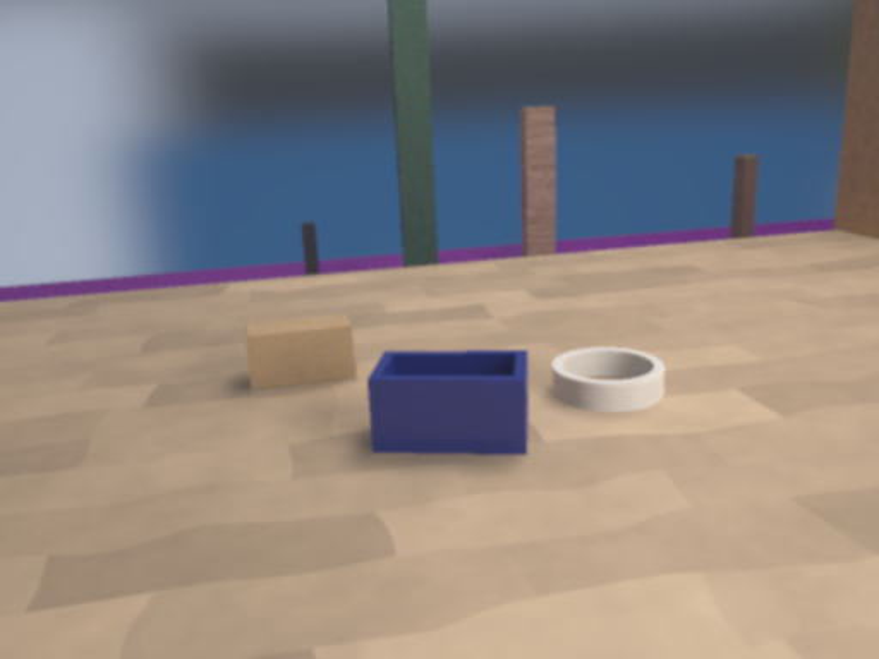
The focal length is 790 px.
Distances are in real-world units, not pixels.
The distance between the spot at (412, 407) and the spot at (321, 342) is 18.2 cm.
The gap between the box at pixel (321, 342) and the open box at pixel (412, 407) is 10.5 cm.
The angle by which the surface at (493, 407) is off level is 90 deg.
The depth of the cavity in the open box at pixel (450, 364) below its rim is 4.8 cm.
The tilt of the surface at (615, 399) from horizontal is 90 deg.
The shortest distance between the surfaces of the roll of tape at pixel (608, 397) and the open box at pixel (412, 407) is 4.3 cm.
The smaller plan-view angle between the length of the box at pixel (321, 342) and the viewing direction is 78 deg.
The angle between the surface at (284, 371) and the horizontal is 90 deg.
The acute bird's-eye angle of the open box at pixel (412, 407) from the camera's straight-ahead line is 82 deg.
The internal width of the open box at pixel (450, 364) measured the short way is 4.8 cm.
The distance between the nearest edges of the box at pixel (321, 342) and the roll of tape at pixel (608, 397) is 18.1 cm.
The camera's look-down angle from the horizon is 17 deg.
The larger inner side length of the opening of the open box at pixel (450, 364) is 9.4 cm.
